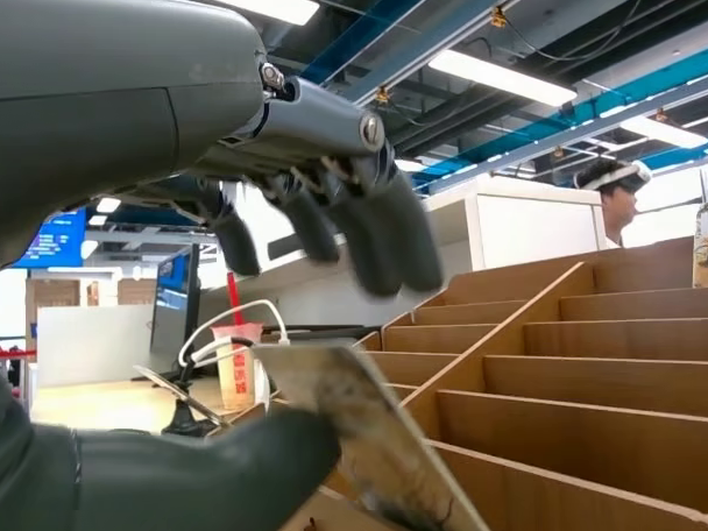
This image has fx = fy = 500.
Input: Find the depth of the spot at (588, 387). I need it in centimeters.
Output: 15.5 centimeters.
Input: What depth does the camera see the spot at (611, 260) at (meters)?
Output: 0.229 meters.
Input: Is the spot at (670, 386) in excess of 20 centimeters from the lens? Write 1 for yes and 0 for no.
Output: 0
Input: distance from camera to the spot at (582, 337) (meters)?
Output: 0.183 meters.
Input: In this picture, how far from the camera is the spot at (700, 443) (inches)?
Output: 4.4 inches.
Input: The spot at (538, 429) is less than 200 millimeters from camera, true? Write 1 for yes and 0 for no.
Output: 1
